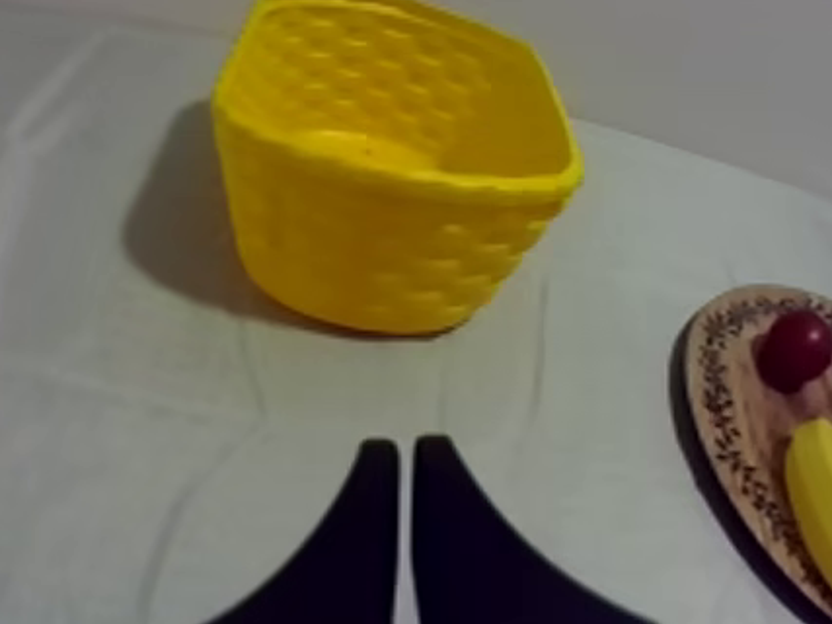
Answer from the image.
In reality, the yellow basket is 171 mm wide.
The yellow basket is at a depth of 343 mm.
